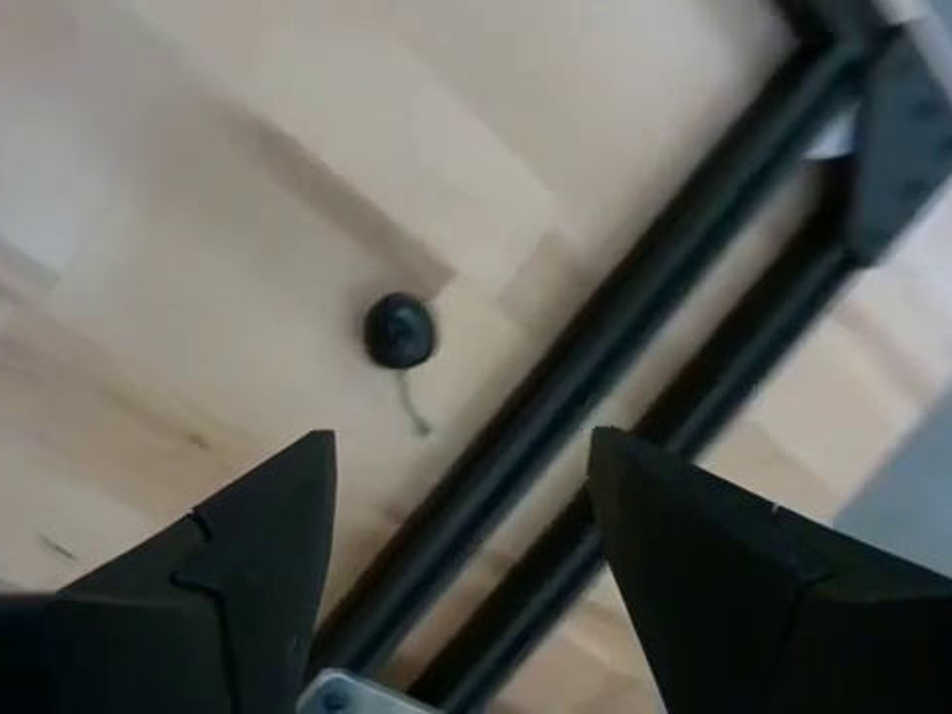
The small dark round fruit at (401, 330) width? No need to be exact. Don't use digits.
Twenty-three millimetres
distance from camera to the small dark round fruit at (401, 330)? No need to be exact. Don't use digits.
Two hundred eight millimetres
